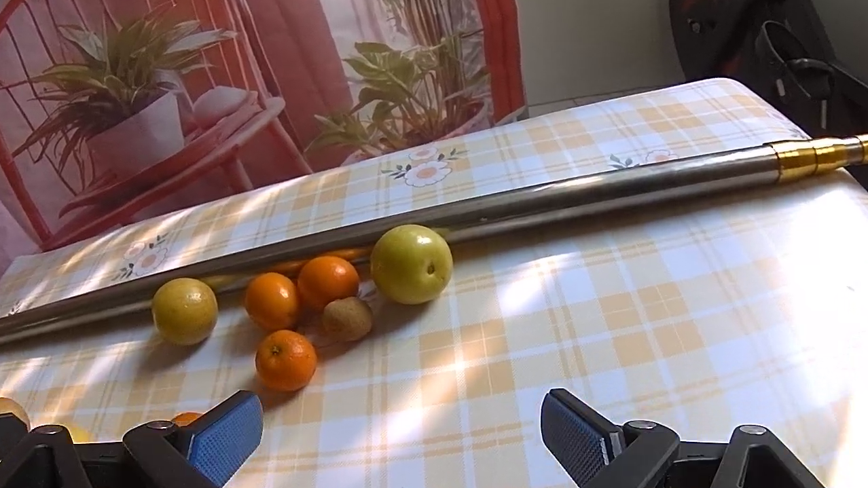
Query: What displacement of the long metal pole located at 491,215, in camera-frame left/right, up/down and forward/back, would make it coincide with the yellow-green fruit located at 185,307? Measure in mm. Roughly is fine.
Result: Left: 201 millimeters, down: 59 millimeters, back: 1 millimeter
Query: Pretend the robot grabs the yellow-green fruit located at 185,307 and brings it to the green apple located at 411,258. Does the gripper carry it left or right in the frame?
Result: Right
Query: Seen from the wrist camera, is moving the exercise bike located at 744,15 toward the yellow-green fruit located at 185,307 a move to the right or to the left?
Result: Left
